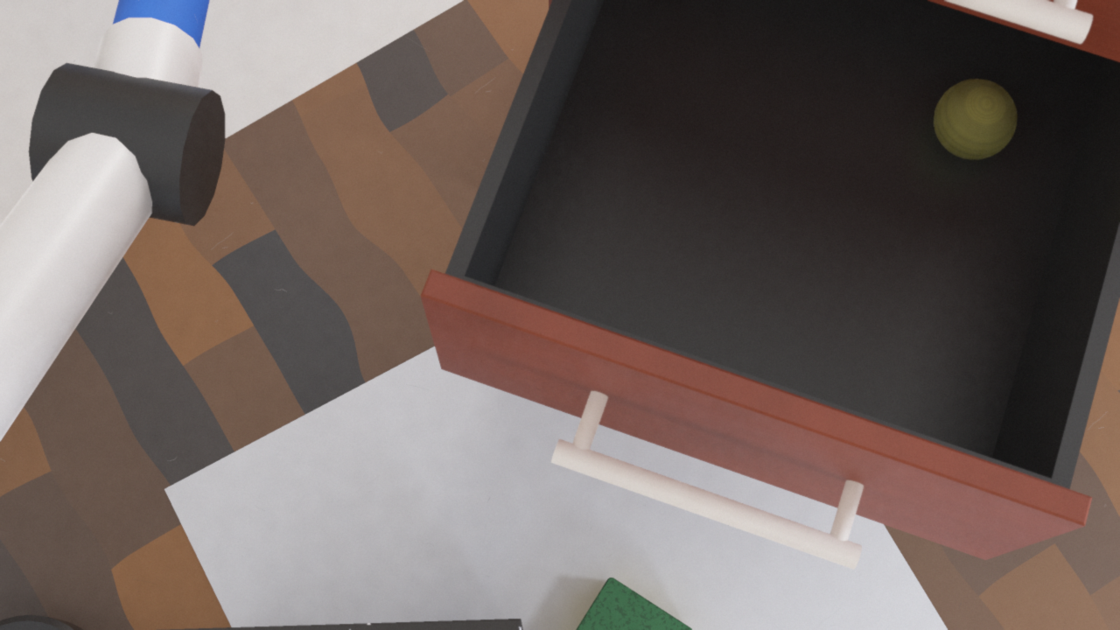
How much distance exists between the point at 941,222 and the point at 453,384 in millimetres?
399

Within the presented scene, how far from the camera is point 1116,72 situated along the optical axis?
718mm

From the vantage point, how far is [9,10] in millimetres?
1783

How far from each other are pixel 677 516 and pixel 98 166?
45.1cm

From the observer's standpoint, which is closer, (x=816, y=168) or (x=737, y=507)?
(x=737, y=507)

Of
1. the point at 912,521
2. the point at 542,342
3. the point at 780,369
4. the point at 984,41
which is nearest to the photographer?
the point at 542,342

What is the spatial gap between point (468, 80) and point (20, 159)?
873 mm

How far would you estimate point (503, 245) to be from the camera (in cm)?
70.0

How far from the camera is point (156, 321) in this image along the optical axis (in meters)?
1.023

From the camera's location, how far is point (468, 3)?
109.1 centimetres

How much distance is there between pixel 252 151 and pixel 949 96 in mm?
537

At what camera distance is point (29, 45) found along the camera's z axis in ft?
5.810

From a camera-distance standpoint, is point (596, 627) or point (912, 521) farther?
point (596, 627)

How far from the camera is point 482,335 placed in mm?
611

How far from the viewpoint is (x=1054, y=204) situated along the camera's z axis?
2.408 ft

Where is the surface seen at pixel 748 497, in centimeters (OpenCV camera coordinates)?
(12.9, 12.5, 99.6)

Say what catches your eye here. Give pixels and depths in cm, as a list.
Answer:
- ball (975,119): 70.5 cm

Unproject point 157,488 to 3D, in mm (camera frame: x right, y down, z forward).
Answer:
(-274, 118, 992)
